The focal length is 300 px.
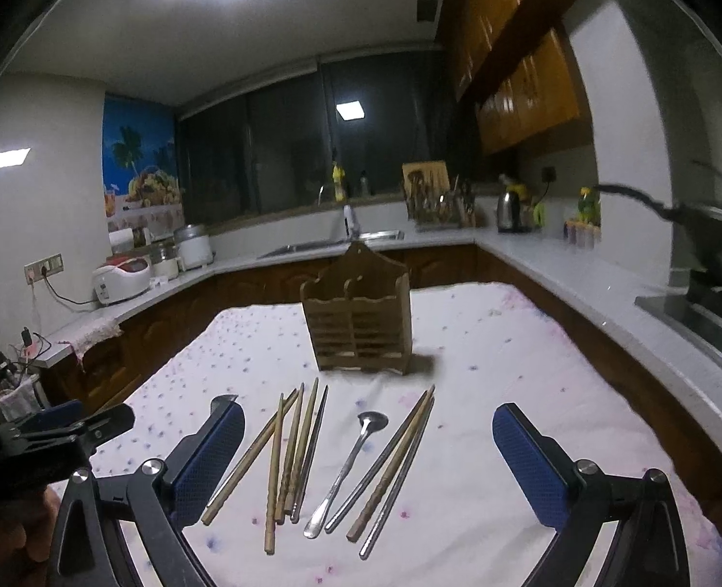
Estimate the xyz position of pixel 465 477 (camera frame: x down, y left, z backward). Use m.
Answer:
(0.165, -0.095, -0.222)

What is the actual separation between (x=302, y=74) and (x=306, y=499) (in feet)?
8.075

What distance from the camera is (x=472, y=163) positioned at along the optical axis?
1.875 m

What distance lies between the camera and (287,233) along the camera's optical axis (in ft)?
6.672

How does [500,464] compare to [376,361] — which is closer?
[500,464]

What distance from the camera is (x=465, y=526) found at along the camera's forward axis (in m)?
0.172

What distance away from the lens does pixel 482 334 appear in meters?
0.486

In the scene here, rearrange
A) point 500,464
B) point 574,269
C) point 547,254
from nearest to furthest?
point 500,464 < point 574,269 < point 547,254

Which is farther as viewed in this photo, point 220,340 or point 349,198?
point 349,198

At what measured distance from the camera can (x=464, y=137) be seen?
6.020 feet

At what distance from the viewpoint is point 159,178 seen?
5.993 feet

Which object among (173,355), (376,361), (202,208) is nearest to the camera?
(376,361)

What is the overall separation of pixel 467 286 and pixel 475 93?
60.69 inches

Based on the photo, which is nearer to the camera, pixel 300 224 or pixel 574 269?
pixel 574 269

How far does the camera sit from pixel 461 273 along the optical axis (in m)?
1.424

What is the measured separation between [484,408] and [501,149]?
1621mm

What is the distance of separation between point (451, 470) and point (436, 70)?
7.860ft

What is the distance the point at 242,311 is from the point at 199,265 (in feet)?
4.001

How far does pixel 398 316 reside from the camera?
38.9 cm

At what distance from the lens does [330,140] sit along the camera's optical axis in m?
1.960

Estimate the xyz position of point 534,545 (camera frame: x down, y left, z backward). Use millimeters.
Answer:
(187, -132, -134)

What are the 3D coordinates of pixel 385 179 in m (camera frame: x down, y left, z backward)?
(-0.797, -0.165, -1.984)

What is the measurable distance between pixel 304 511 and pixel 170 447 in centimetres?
21.6
